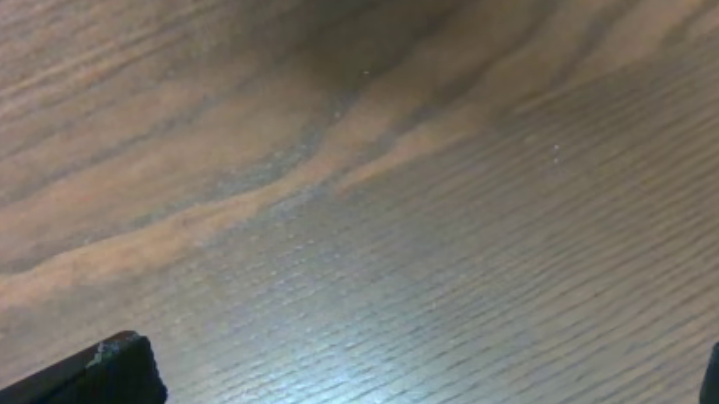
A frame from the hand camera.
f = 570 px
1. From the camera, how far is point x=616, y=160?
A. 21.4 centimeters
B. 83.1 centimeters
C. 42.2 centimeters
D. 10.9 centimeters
A
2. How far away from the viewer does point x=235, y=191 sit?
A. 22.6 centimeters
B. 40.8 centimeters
A
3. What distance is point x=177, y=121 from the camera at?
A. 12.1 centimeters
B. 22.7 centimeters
B
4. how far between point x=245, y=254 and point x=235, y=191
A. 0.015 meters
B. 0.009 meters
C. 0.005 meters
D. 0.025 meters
D
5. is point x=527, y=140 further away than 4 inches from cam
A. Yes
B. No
A
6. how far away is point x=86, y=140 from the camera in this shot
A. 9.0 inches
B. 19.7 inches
A
